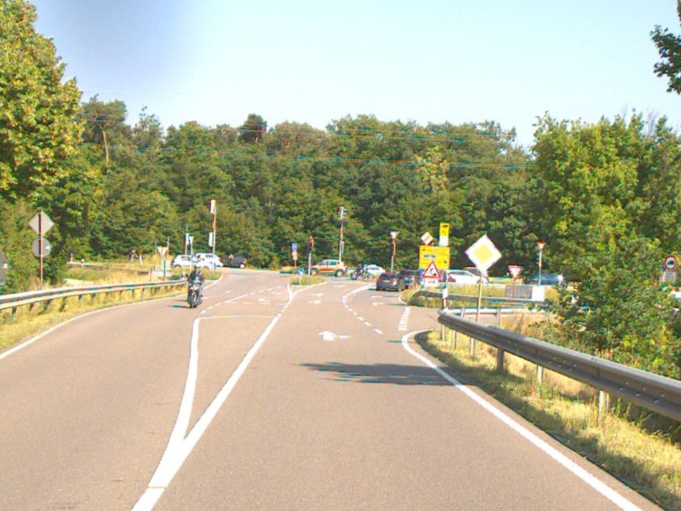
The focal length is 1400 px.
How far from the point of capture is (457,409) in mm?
16449

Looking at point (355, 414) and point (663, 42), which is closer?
point (355, 414)

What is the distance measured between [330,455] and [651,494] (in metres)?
3.06

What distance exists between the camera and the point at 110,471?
35.8 feet

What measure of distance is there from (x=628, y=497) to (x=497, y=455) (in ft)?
8.20

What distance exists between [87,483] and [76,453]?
1.84 m

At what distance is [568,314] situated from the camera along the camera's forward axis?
38.8 metres

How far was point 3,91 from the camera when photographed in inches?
1561

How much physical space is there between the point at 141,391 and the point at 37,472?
730cm

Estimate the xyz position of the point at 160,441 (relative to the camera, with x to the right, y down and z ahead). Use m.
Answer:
(-1.66, 1.63, 12.92)

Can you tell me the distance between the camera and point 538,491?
1019 centimetres

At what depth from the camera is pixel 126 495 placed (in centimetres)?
968

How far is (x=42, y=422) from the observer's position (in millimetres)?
14248

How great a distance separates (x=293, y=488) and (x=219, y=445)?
104 inches

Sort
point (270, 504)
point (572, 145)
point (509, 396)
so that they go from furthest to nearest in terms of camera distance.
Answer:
1. point (572, 145)
2. point (509, 396)
3. point (270, 504)

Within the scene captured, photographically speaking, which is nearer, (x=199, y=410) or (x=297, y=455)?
(x=297, y=455)

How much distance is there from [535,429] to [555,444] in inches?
55.8

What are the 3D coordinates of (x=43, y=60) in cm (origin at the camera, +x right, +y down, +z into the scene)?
(-876, -548, 4160)

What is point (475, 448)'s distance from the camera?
1264 cm

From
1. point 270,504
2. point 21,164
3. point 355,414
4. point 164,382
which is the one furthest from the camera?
point 21,164

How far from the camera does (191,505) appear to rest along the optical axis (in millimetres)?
9396

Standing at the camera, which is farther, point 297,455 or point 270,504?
point 297,455

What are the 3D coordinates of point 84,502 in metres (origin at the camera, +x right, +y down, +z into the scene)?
(-1.72, 1.58, 9.38)
